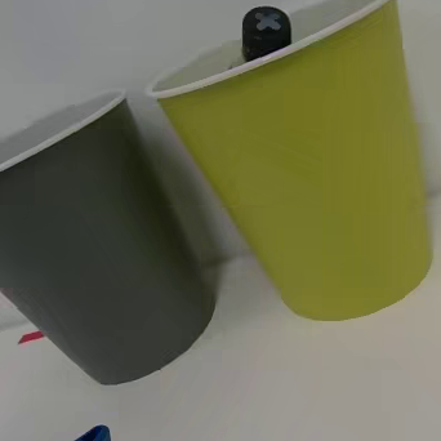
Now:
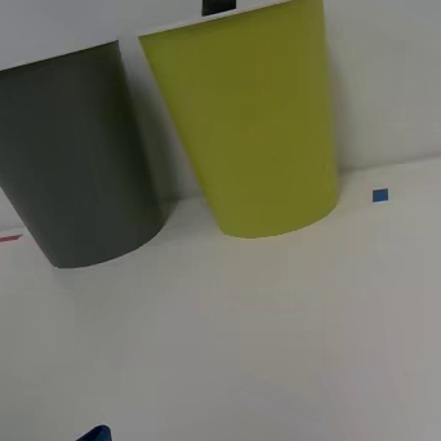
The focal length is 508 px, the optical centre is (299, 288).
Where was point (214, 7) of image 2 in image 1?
[259, 45]
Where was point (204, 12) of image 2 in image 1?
[244, 53]
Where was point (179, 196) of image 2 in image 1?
[222, 256]
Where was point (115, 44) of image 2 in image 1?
[123, 105]
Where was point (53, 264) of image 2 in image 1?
[96, 380]
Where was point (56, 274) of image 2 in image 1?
[98, 393]
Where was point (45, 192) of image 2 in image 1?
[69, 308]
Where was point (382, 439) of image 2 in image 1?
out of view
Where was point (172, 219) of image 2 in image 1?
[221, 293]
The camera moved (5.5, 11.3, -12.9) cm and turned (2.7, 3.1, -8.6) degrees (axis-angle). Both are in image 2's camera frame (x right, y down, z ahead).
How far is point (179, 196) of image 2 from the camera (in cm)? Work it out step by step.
Match in image 1: (222, 256)
Lens distortion: small
Without the rotation = (222, 256) rotated by (-2.7, -3.1, 8.6) degrees = (198, 266)
Parallax in y = 266 − 196 = 70 px
Pixels from centre = 266 − 288 = -22 px
Depth = (focal length × move down − pixels from centre × move ahead) / parallax = (508 × 11.3 − (-22) × (-12.9)) / 70 = (5740.4 − 283.8) / 70 = 5456.6 / 70 = 78.0 cm
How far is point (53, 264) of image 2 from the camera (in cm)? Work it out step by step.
Match in image 1: (96, 380)
Lens distortion: small
Without the rotation = (96, 380) rotated by (-2.7, -3.1, 8.6) degrees = (48, 373)
Parallax in y = 373 − 264 = 109 px
Pixels from centre = 373 − 288 = 85 px
Depth = (focal length × move down − pixels from centre × move ahead) / parallax = (508 × 11.3 − 85 × (-12.9)) / 109 = (5740.4 − (-1096.5)) / 109 = 6836.9 / 109 = 62.7 cm
